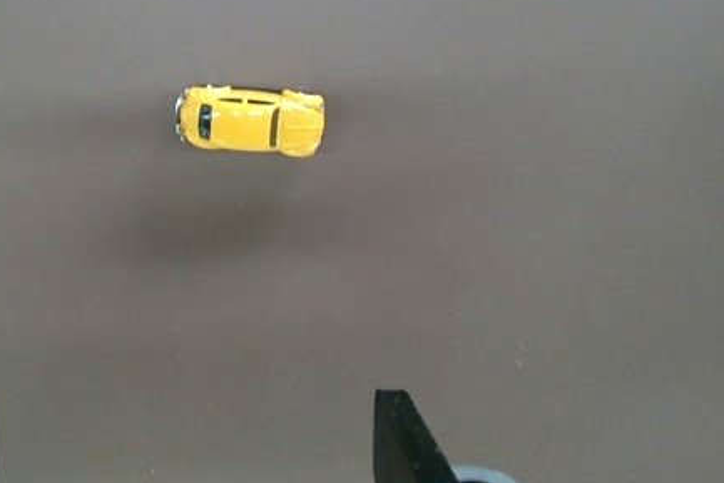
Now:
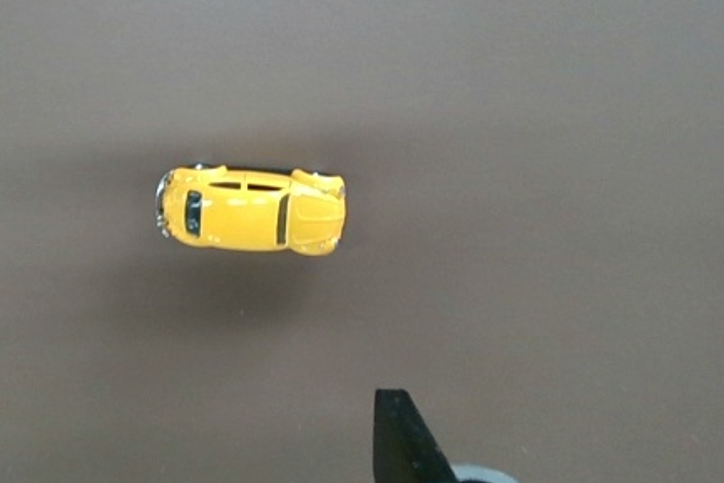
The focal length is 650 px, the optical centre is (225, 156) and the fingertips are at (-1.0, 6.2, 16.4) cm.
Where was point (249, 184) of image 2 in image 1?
[248, 99]
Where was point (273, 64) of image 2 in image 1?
[268, 5]
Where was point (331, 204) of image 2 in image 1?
[313, 116]
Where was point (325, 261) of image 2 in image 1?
[307, 162]
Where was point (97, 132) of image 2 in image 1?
[126, 61]
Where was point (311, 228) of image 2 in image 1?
[297, 134]
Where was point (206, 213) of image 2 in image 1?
[215, 122]
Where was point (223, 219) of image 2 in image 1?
[228, 127]
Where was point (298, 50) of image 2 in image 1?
out of view
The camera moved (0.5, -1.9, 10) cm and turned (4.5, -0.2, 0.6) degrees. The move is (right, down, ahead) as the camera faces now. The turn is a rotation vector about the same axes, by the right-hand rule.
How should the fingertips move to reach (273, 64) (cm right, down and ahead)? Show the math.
Same point in image 1: (268, 5)
Lens distortion: small
Corrected for the turn = (268, 5) rotated by (-4.5, 0.2, -0.6) degrees = (268, 57)
Shift in y = 57 − 64 = -7 px, too small to triangulate
Estimated depth ≈ 37.0 cm
Right of the camera = (x − centre x) × depth / focal length = (273 − 225) × 37.0 / 650 = 2.7 cm
Down from the camera = (y − centre y) × depth / focal length = (64 − 156) × 37.0 / 650 = -5.2 cm
Offset = (right, down, depth) − fingertips = (2.7, -5.2, 37.0) − (-1.0, 6.2, 16.4) = (3.7, -11.4, 20.6) cm
If I closed now, would that point be between the fingertips? no
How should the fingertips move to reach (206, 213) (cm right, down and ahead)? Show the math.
Same point in image 1: (215, 122)
Lens distortion: small
Corrected for the turn = (215, 122) rotated by (-4.5, 0.2, -0.6) degrees = (217, 173)
Shift in y = 173 − 213 = -40 px
Pixels from centre = 173 − 156 = 17 px
Depth = (focal length × move down − pixels from centre × move ahead) / shift = (650 × (-1.9) − 17 × 10) / (-40) = (-1235 − 170) / (-40) = -1405 / (-40) = 35.1 cm
Right of the camera = (x − centre x) × depth / focal length = (206 − 225) × 35.1 / 650 = -1.0 cm
Down from the camera = (y − centre y) × depth / focal length = (213 − 156) × 35.1 / 650 = 3.1 cm
Offset = (right, down, depth) − fingertips = (-1.0, 3.1, 35.1) − (-1.0, 6.2, 16.4) = (0.0, -3.1, 18.7) cm
If I closed now, would that point be between the fingertips? no
